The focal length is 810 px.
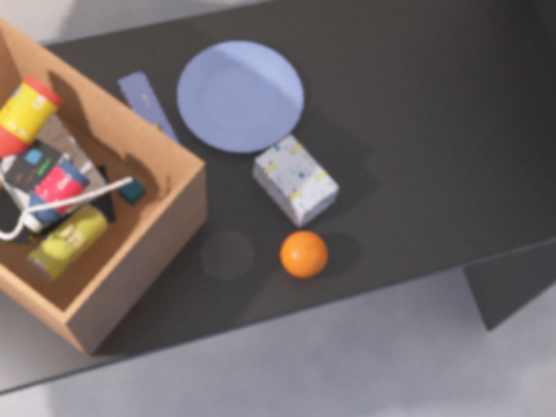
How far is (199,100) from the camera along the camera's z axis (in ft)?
4.793

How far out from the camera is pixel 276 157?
1.364 m

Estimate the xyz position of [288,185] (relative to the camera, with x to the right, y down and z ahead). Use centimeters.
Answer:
(1.8, -3.8, 134.6)

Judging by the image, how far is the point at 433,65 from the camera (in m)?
1.533

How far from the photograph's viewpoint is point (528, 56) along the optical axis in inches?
61.30

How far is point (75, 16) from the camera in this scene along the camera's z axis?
1575mm

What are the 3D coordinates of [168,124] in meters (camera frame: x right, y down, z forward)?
(-0.189, -0.144, 1.402)

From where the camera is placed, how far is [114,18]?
1614 mm

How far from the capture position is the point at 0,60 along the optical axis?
51.66 inches

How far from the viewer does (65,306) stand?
1.307 metres

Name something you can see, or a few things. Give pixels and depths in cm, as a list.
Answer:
- bottle [53,192]: 119.6 cm
- plate [239,96]: 147.3 cm
- box [295,180]: 135.1 cm
